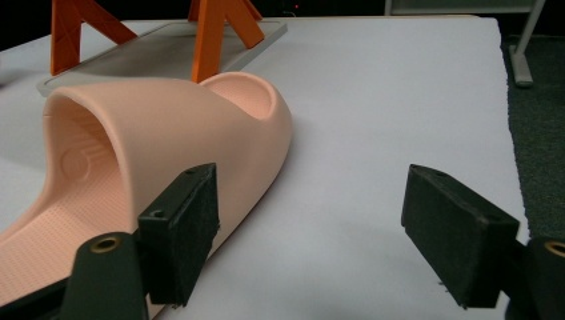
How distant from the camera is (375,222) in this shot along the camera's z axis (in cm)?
15.5

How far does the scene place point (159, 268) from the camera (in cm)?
6.7

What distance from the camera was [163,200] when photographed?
0.073 metres

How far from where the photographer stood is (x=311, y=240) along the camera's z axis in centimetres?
15.1

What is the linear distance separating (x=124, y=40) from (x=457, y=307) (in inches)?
20.65

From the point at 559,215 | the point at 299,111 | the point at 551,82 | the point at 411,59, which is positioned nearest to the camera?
the point at 299,111

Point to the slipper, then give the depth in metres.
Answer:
(153, 146), 0.124 metres

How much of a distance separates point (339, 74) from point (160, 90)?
0.198m

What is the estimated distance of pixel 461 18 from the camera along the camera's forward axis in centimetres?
38.1

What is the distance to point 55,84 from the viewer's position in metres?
0.352

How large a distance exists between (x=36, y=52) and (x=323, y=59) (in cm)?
52.5

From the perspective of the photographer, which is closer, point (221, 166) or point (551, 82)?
point (221, 166)

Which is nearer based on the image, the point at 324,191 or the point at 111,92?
the point at 111,92

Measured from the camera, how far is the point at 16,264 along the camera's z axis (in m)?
0.135

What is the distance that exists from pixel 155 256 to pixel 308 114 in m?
0.198

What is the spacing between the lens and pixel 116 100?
0.129 meters

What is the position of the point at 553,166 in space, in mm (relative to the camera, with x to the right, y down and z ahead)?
(971, 22, 1030)

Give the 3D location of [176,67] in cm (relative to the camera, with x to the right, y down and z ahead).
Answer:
(-12.6, -11.1, 34.6)
